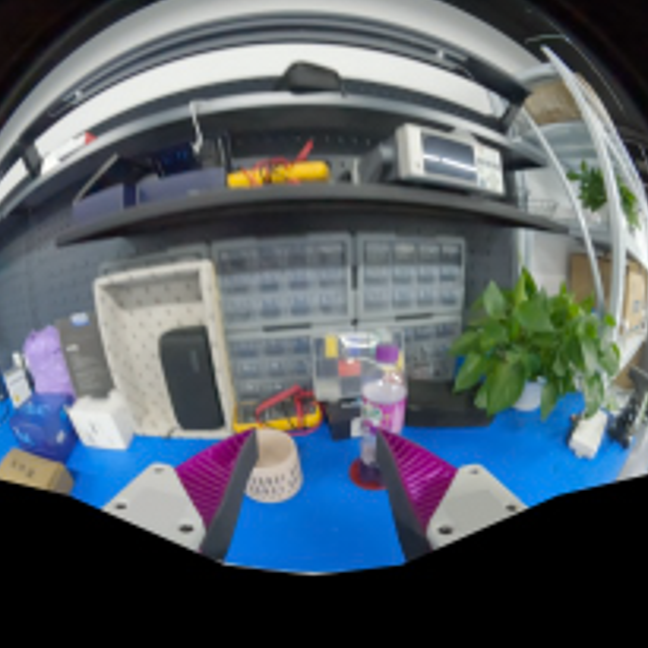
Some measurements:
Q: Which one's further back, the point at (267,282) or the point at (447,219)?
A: point at (447,219)
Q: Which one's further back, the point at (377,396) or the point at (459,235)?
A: point at (459,235)
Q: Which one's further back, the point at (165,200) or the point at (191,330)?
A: point at (191,330)
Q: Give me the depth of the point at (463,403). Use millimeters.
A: 482
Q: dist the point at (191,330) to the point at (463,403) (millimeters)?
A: 535
